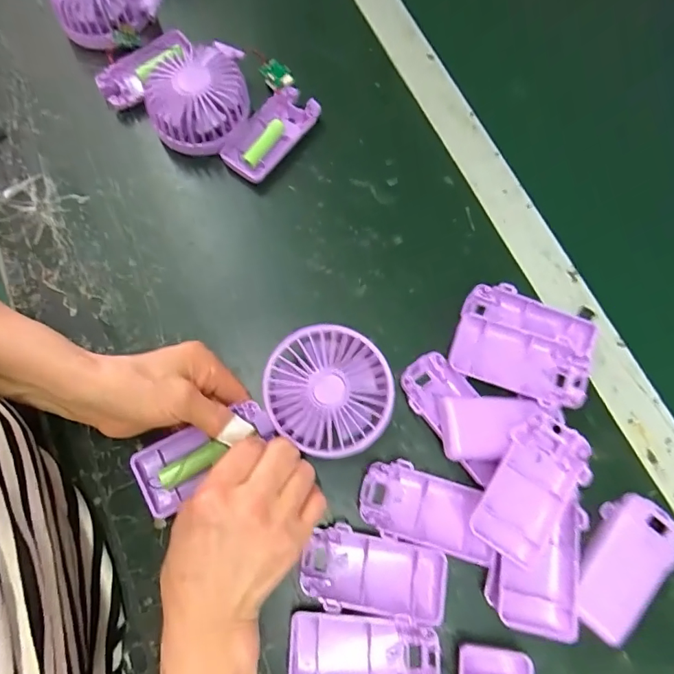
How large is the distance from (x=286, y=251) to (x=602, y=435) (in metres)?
0.28

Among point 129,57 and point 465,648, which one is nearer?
point 465,648

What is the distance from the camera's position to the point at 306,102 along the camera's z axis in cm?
41.2

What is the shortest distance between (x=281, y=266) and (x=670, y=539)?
1.104 feet

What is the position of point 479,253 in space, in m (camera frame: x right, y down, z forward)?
(0.115, -0.070, 0.396)

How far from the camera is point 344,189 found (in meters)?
0.40

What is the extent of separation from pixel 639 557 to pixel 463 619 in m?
0.12

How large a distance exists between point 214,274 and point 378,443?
0.622 feet

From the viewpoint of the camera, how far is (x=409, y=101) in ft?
1.46

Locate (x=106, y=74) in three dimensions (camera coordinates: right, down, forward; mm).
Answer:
(-221, -252, 417)

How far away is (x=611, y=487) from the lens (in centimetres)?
36.7

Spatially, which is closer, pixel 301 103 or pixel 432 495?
pixel 432 495

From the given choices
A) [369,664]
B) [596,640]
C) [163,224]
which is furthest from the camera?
[163,224]

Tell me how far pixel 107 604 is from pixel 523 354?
13.51 inches

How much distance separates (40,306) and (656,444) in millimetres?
488

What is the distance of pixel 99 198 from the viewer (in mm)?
397

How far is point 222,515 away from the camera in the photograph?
9.66 inches

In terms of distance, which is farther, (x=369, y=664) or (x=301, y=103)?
(x=301, y=103)

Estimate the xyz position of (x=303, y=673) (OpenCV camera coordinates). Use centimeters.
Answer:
(-2.3, 21.5, 30.2)

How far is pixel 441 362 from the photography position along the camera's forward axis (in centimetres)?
36.1

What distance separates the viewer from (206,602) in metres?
0.24

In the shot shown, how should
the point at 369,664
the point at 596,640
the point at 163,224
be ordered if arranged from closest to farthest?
the point at 369,664 < the point at 596,640 < the point at 163,224

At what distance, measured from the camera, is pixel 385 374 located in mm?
321
